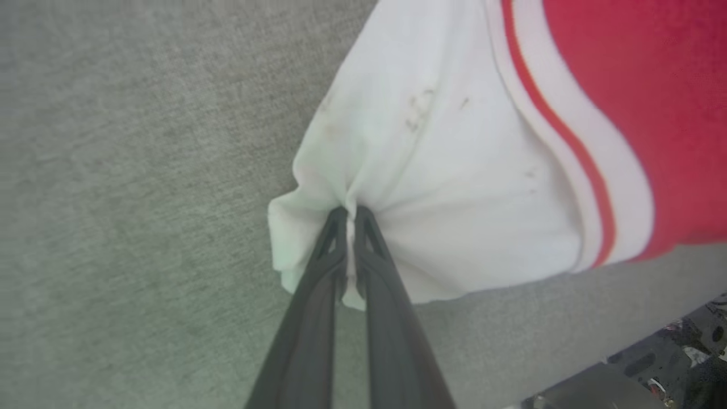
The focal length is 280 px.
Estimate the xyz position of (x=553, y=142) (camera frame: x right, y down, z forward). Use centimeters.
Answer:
(6.6, -1.8, 9.3)

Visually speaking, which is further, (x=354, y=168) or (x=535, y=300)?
(x=535, y=300)

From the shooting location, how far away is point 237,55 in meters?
0.080

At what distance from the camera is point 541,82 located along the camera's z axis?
0.089 meters

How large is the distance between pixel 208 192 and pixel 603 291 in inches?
6.40

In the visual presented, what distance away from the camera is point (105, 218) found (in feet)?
0.275

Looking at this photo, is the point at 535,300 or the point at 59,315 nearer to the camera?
the point at 59,315

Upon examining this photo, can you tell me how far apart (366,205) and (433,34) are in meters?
0.057

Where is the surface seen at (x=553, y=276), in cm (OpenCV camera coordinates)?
(7.9, 3.3, 11.1)

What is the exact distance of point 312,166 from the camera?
8.7cm

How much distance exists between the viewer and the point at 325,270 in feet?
0.244

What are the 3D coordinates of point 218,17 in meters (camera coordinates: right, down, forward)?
(-0.041, -0.051, 0.078)

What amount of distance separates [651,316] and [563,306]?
5.3 cm

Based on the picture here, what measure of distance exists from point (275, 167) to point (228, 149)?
0.049 feet

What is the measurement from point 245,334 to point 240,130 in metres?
0.070

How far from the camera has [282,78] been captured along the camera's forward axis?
0.082 m

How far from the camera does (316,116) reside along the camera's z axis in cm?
8.4

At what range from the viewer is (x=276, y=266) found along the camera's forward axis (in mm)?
91

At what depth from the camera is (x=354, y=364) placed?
0.353ft

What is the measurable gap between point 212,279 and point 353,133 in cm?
6.7
